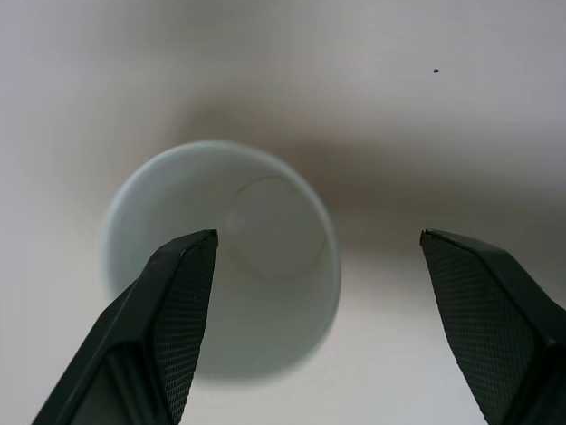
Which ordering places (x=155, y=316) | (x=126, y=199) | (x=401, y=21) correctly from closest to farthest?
(x=155, y=316) < (x=126, y=199) < (x=401, y=21)

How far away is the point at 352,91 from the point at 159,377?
0.152 m

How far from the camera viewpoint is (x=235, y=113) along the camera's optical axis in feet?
0.601

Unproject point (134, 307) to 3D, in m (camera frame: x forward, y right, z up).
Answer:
(0.062, -0.026, -0.017)

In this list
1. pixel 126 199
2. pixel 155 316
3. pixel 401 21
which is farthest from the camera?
pixel 401 21

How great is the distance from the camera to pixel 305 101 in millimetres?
177

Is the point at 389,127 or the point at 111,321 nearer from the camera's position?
the point at 111,321

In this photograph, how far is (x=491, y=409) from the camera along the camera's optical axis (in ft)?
0.232

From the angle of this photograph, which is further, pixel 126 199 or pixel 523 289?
pixel 126 199

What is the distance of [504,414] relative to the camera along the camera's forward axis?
2.64 inches

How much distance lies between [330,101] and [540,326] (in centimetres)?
13.8

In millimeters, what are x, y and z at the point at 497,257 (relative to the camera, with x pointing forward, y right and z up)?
(73, 44, -9)

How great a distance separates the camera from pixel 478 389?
0.245 ft

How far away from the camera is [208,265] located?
0.093m

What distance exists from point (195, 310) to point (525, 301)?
0.066 metres

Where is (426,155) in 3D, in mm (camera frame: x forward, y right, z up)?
(169, 68, 27)

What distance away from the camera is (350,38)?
17.0 cm

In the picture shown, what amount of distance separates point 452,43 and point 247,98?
9.9 centimetres

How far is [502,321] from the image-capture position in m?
0.067

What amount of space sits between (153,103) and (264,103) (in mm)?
63

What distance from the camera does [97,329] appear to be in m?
0.060

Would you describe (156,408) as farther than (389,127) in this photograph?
No
